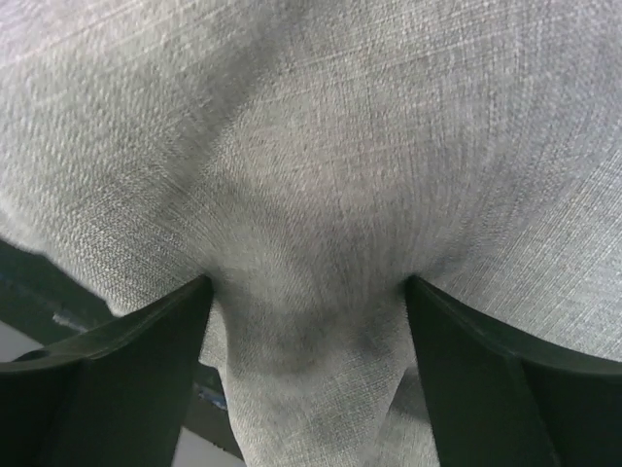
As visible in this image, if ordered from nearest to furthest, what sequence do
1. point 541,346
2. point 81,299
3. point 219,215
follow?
point 541,346, point 219,215, point 81,299

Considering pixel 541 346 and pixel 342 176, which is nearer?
pixel 541 346

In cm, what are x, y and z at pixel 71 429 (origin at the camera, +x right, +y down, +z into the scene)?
(-4.2, 3.3, 6.6)

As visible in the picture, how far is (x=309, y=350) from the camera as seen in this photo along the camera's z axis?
0.16 meters

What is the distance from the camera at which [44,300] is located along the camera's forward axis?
28.9 centimetres

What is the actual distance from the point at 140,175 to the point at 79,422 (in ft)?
0.26

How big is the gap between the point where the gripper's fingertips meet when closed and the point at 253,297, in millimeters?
22

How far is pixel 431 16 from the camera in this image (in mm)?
101

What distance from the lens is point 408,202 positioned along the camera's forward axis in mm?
122

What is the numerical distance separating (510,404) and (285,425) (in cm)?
12.2

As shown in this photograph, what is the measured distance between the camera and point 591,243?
0.419 feet

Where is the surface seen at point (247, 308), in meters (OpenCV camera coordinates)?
(-0.026, 0.028, 0.152)

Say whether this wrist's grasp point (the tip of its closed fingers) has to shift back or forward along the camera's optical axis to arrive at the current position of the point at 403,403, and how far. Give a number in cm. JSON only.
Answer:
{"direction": "forward", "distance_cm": 2.5}

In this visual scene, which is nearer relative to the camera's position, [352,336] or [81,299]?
[352,336]

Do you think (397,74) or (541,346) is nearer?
(541,346)

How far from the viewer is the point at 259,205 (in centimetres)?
13.3

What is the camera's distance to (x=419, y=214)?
0.12m

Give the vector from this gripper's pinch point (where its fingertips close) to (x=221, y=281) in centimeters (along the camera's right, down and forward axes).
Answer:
(-3.4, -0.2, 0.1)

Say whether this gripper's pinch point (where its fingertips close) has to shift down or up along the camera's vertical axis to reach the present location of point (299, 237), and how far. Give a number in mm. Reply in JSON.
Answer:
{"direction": "up", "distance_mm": 19}

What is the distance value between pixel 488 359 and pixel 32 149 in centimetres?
14.3

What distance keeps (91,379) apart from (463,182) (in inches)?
4.42

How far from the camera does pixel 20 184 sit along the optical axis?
12.6 centimetres

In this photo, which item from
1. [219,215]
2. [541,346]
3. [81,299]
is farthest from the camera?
[81,299]

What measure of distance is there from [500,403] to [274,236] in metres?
0.09

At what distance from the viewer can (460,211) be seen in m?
0.13

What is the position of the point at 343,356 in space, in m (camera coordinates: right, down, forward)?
(0.013, 0.048, 0.154)

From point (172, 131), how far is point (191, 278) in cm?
5.7
